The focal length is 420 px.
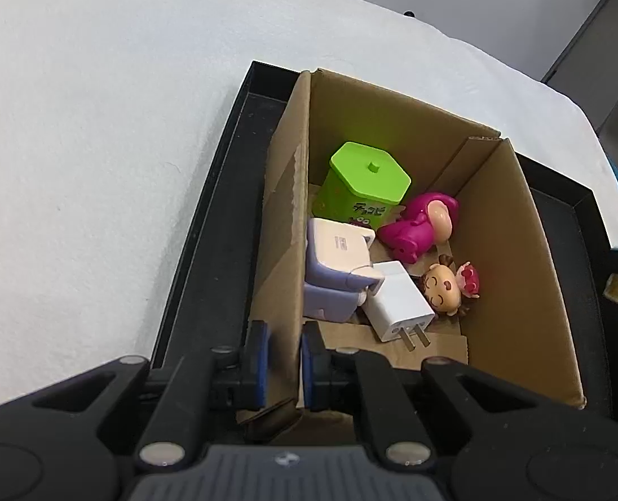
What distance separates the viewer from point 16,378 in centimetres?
18.4

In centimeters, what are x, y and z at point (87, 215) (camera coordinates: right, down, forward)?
(-14.4, -2.2, 24.9)

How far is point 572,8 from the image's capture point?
1147 millimetres

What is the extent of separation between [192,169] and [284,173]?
107 mm

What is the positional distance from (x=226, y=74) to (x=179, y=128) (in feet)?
0.29

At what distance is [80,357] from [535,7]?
167.1 cm

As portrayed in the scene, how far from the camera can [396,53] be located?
1.584 ft

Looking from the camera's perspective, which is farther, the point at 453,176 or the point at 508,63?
the point at 508,63

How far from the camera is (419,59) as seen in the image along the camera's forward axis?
49.3cm

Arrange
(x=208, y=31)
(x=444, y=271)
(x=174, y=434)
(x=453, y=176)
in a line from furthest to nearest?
(x=208, y=31)
(x=453, y=176)
(x=444, y=271)
(x=174, y=434)

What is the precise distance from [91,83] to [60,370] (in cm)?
24.4

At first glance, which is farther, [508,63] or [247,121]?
[508,63]

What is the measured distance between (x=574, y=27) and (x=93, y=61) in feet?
5.40

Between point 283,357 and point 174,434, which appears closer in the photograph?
point 174,434

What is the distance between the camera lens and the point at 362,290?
0.23 metres

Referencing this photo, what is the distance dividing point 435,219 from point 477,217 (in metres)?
0.04

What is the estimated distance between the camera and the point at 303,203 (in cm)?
17.8

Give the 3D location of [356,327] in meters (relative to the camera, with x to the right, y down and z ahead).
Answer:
(0.028, 0.047, 0.251)

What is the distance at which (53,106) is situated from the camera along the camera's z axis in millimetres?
284

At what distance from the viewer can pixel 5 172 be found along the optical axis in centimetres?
24.2

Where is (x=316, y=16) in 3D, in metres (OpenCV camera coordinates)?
(0.012, -0.291, 0.472)

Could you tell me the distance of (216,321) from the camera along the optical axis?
24.0 cm

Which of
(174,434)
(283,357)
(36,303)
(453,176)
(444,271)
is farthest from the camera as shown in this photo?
(453,176)
